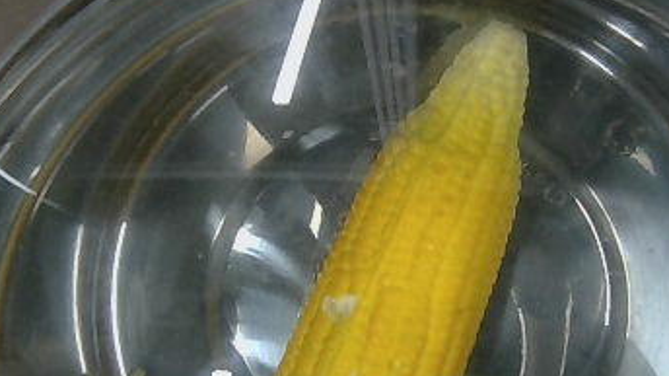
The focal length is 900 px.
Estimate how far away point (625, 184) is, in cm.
26.7
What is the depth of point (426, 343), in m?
0.238
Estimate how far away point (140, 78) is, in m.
0.207
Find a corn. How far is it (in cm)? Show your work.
Pixel: (391, 316)
Opposite edges: (314, 291), (466, 359)
Apparent size = √((466 − 314)² + (359 − 291)²) = 167 px
Actual size ≈ 4.6 cm
Depth = focal length × actual size / apparent size = 900 × 4.6 / 167 = 24.8 cm
